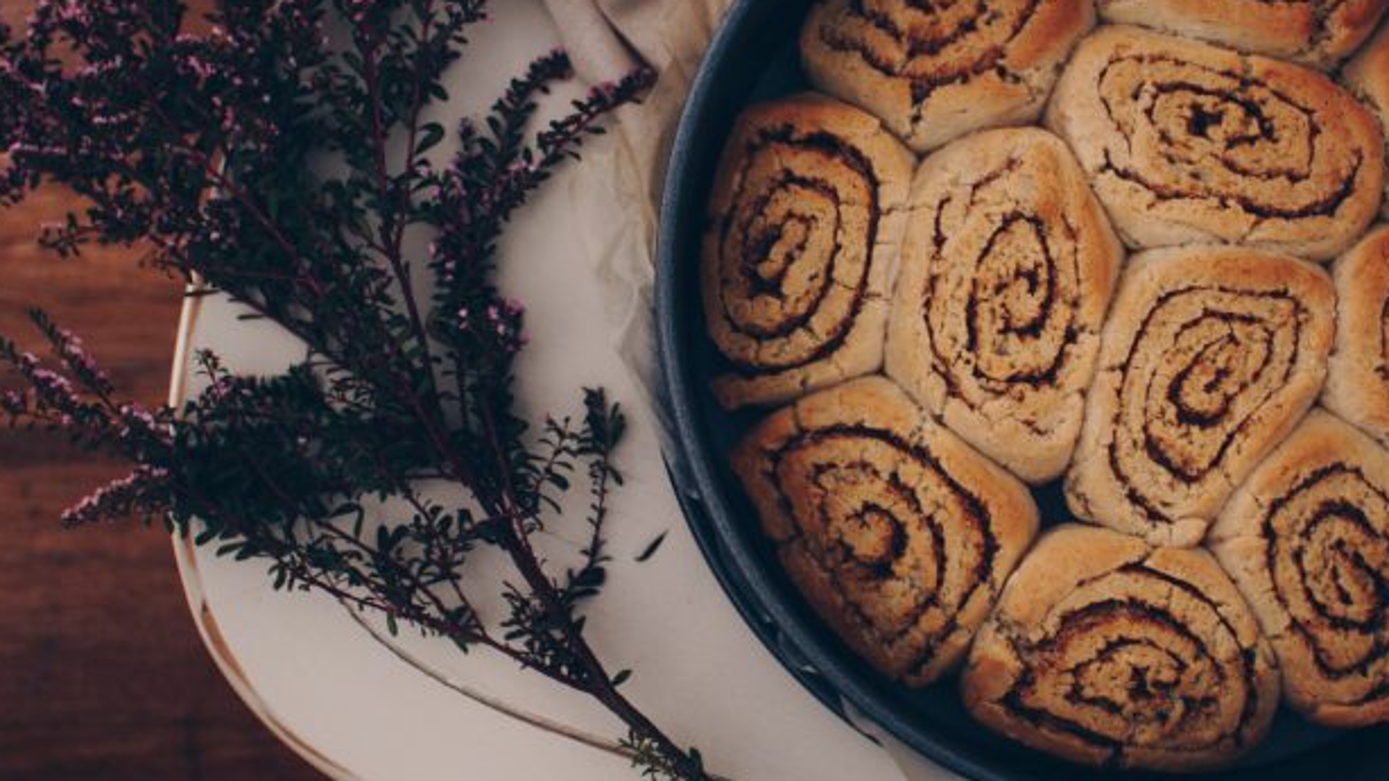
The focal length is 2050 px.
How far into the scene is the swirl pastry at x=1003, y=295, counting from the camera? ~0.501 m
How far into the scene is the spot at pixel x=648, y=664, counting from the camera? ~0.532 m
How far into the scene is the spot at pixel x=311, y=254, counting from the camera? ~0.506 m
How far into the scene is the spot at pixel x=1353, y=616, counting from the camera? ~0.507 m
